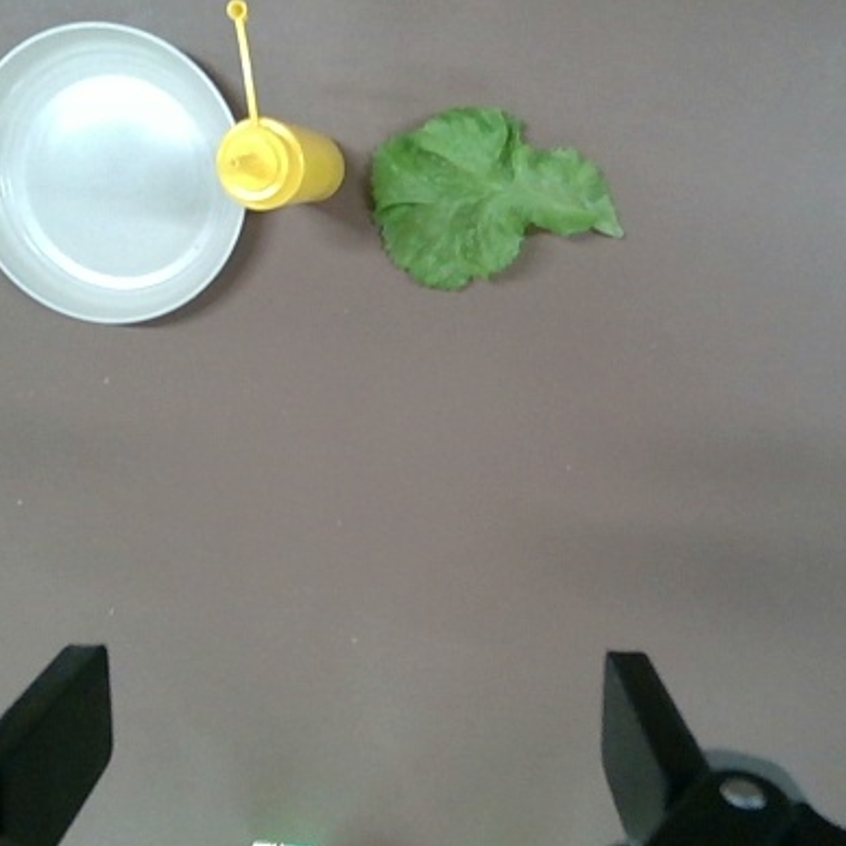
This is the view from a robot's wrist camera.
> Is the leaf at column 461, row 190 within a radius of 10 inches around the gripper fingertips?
No.
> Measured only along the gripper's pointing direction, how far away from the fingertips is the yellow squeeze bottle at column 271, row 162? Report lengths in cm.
Around 28.5 centimeters.
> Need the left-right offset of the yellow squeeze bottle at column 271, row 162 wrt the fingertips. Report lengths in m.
Left: 0.062 meters.
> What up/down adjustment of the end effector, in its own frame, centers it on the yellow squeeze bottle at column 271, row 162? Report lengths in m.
Up: 0.130 meters.
